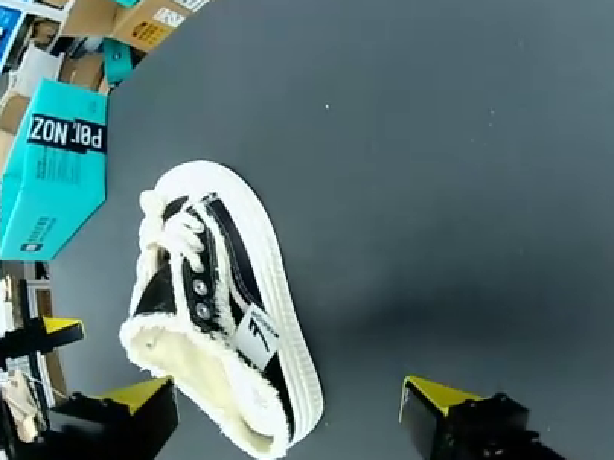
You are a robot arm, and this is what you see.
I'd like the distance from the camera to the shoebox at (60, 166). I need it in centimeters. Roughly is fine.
The shoebox at (60, 166) has a depth from the camera of 36 cm.

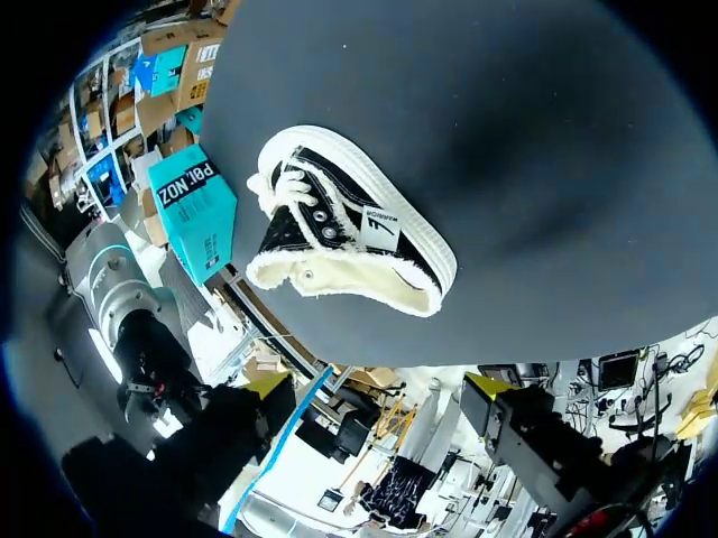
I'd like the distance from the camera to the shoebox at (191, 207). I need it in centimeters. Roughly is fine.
The shoebox at (191, 207) has a depth from the camera of 34 cm.

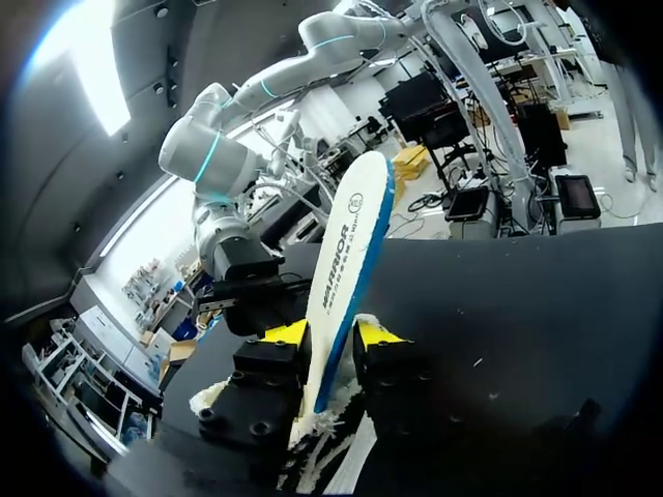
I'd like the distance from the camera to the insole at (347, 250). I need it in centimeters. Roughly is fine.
The insole at (347, 250) has a depth from the camera of 10 cm.

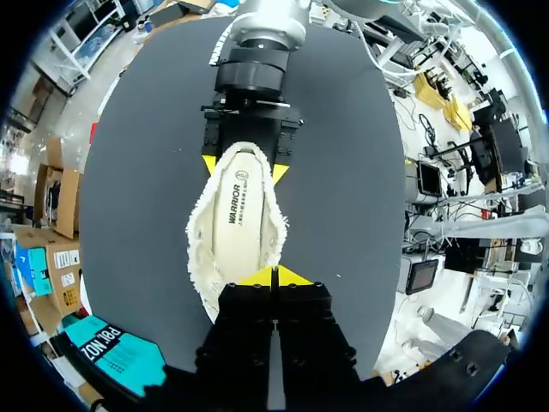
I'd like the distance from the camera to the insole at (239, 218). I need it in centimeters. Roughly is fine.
The insole at (239, 218) has a depth from the camera of 23 cm.

